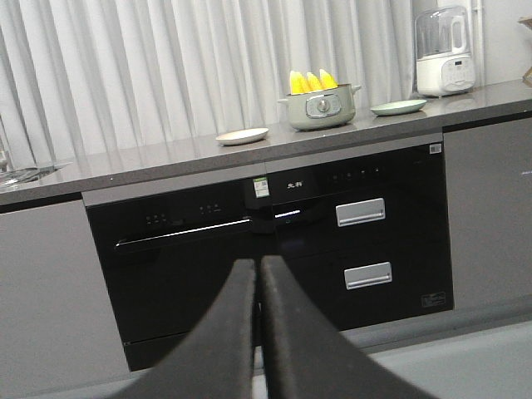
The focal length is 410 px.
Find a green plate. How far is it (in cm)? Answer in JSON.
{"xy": [398, 107], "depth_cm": 155.7}
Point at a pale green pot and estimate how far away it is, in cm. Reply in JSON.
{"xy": [320, 110], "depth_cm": 140.0}
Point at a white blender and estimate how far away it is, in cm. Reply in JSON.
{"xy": [446, 51], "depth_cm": 176.5}
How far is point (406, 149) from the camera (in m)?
1.36
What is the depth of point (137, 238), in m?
1.36
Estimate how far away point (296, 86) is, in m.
1.52
